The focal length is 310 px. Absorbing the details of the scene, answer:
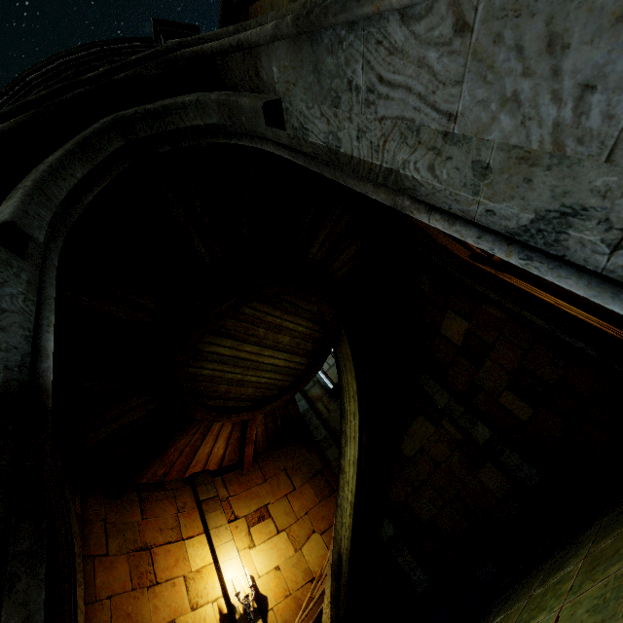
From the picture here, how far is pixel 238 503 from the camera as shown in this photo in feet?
26.7

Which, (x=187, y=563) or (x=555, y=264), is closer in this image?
(x=555, y=264)

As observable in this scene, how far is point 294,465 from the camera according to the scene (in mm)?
9164

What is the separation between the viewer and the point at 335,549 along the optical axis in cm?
541

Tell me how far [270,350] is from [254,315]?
112 cm

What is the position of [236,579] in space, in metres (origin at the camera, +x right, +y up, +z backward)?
(-1.61, -5.71, -6.63)

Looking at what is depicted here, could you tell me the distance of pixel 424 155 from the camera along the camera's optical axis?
103cm

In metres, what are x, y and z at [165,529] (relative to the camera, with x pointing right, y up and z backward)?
(-3.21, -4.80, -6.87)

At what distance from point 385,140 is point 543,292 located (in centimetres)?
544

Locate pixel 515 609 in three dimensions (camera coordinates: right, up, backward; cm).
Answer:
(304, -444, -464)

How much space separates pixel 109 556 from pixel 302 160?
7540mm

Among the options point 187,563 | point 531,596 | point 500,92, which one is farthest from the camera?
point 187,563

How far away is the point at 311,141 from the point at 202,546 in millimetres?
8533

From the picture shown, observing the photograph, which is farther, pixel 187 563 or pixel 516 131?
pixel 187 563

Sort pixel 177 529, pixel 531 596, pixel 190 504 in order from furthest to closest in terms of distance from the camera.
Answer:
pixel 190 504 → pixel 177 529 → pixel 531 596

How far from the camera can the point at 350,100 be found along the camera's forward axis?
3.99ft

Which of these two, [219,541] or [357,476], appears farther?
[219,541]

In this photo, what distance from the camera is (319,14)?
1.11 meters

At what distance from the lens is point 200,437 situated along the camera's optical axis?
7566mm

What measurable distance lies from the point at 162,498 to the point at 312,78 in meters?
8.86

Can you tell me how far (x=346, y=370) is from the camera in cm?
732

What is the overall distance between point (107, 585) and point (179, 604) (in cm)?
145

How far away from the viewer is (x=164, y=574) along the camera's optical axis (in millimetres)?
6145
